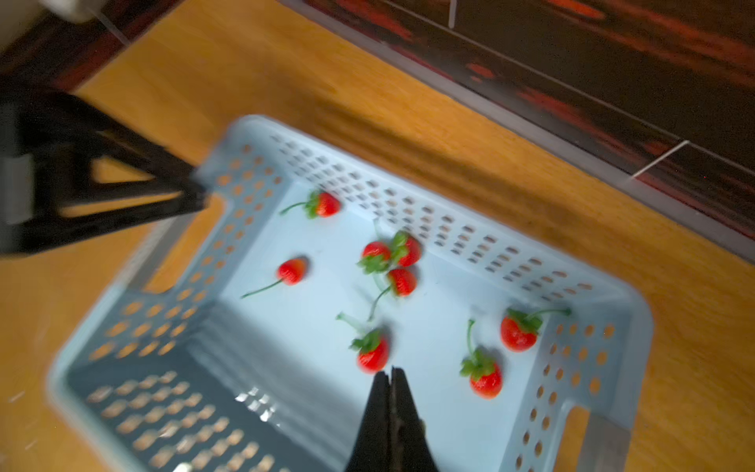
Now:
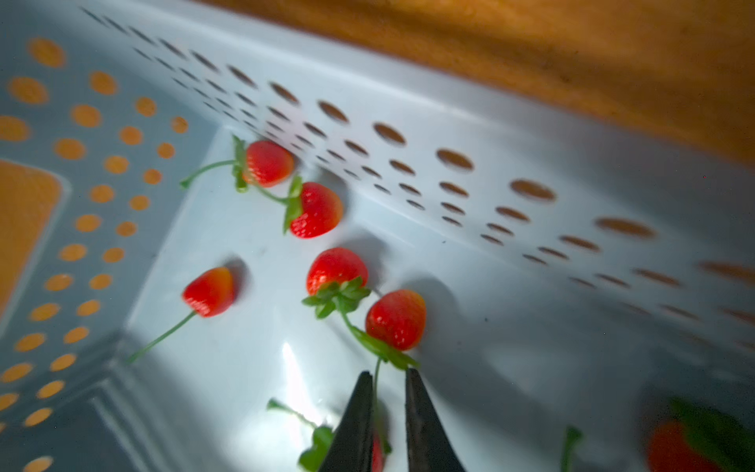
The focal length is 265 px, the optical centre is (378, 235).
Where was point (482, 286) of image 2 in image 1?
[435, 265]
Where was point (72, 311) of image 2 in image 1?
[205, 279]
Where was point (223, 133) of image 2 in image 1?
[294, 185]
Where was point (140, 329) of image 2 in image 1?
[229, 299]
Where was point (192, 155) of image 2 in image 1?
[277, 196]
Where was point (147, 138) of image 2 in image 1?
[263, 186]
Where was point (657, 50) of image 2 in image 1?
[501, 172]
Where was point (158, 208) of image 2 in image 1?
[254, 224]
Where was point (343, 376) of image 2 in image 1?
[368, 313]
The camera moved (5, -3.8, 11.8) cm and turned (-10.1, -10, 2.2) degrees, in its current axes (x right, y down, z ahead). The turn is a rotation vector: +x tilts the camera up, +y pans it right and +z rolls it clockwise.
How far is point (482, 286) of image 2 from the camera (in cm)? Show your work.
Match in image 1: (435, 265)
Lens distortion: small
With the camera's turn undone = (435, 265) rotated by (10.1, 10, -2.2) degrees = (486, 215)
Shift in y = 215 − 286 = -71 px
Pixels from centre = 215 − 235 = -20 px
Depth = (focal length × move down − pixels from centre × move ahead) / shift = (265 × (-3.8) − (-20) × 11.8) / (-71) = (-1007 − (-236)) / (-71) = -771 / (-71) = 10.9 cm
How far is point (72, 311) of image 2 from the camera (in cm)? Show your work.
Match in image 1: (205, 279)
Lens distortion: small
With the camera's turn undone = (205, 279) rotated by (10.1, 10, -2.2) degrees = (267, 235)
Shift in x = 267 − 72 = 195 px
Pixels from centre = 267 − 378 = -111 px
Depth = (focal length × move right − pixels from centre × move ahead) / shift = (265 × 5 − (-111) × 11.8) / 195 = (1325 − (-1309.8)) / 195 = 2634.8 / 195 = 13.5 cm
